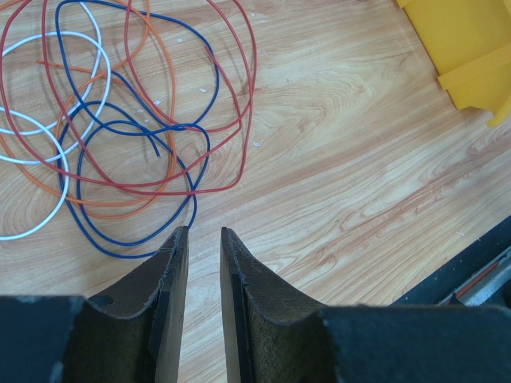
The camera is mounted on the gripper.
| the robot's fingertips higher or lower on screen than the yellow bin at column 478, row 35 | lower |
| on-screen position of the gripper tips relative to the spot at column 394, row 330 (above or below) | above |
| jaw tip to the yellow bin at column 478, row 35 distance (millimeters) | 313 |
